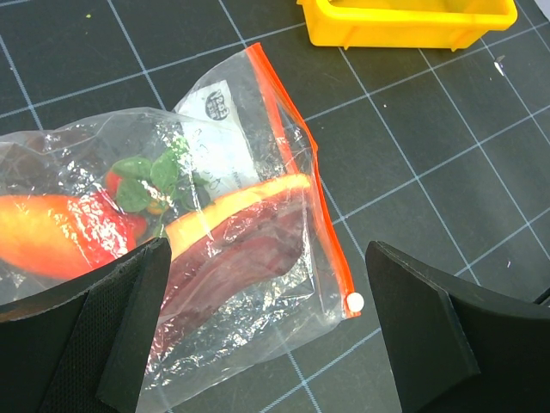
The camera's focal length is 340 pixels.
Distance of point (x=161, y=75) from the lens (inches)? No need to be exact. I'd estimate 13 in.
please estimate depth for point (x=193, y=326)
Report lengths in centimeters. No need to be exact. Estimated at 25 cm.
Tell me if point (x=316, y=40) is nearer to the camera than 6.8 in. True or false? False.
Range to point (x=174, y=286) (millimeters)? About 234 mm.
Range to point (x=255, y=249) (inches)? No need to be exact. Roughly 10 in.
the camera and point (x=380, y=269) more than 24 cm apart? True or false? False.
